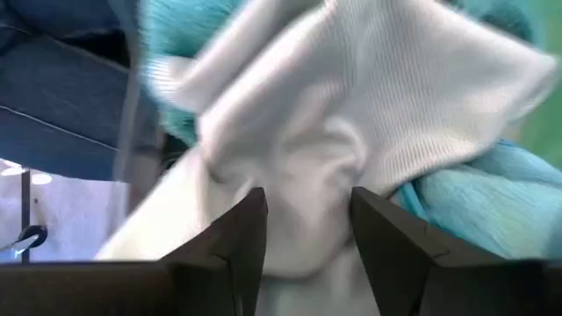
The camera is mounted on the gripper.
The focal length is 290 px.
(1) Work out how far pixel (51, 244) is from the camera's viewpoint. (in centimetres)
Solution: 140.5 centimetres.
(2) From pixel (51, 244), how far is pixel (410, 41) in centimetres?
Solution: 182.2 centimetres.
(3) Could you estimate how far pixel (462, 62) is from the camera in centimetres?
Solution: 10.8 centimetres.
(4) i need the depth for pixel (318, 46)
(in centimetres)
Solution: 10.0 centimetres.
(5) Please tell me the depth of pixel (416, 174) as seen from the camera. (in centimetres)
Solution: 11.7 centimetres.
